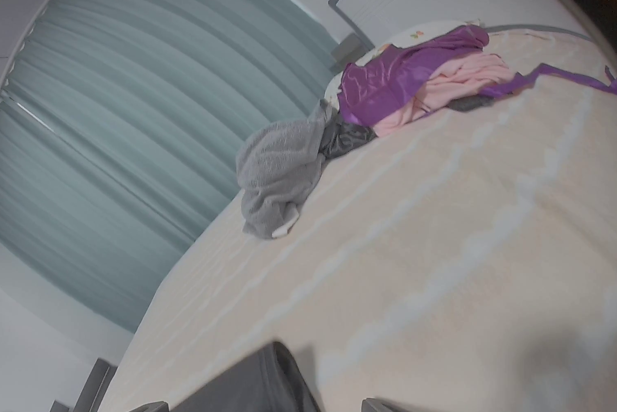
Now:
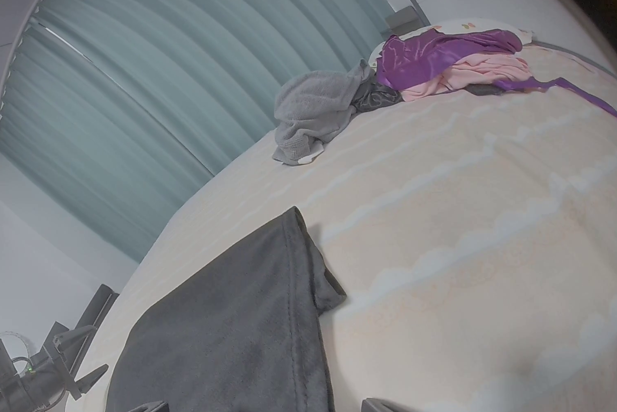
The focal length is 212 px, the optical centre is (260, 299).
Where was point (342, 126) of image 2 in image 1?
[314, 180]
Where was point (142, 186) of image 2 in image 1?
[125, 257]
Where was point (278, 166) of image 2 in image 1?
[252, 238]
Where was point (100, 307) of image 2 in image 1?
[99, 383]
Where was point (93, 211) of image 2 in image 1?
[81, 286]
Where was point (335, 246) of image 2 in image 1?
[342, 401]
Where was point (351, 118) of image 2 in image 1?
[323, 169]
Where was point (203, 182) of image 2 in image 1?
[181, 250]
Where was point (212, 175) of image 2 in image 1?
[190, 241]
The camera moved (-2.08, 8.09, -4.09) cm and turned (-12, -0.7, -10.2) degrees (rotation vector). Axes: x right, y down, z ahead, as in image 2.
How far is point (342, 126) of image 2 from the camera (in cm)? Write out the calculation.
Match in image 1: (314, 180)
Lens distortion: too large to triangulate
Depth by eye ≈ 30.4 cm
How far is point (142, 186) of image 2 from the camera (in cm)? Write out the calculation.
Match in image 1: (125, 257)
Lens distortion: too large to triangulate
Depth by eye ≈ 157.6 cm
